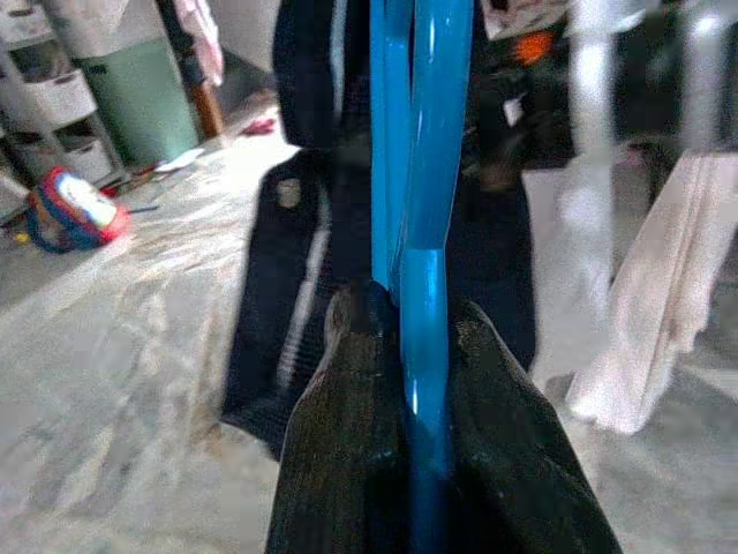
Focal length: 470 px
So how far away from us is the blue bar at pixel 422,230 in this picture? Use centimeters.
roughly 6.9 centimeters
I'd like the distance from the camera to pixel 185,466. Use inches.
roughly 38.1 inches
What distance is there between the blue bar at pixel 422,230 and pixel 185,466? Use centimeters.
roughly 106.0 centimeters
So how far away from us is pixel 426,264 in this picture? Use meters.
roughly 0.070 meters
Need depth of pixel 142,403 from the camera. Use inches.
roughly 43.8 inches
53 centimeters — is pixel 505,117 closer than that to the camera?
yes
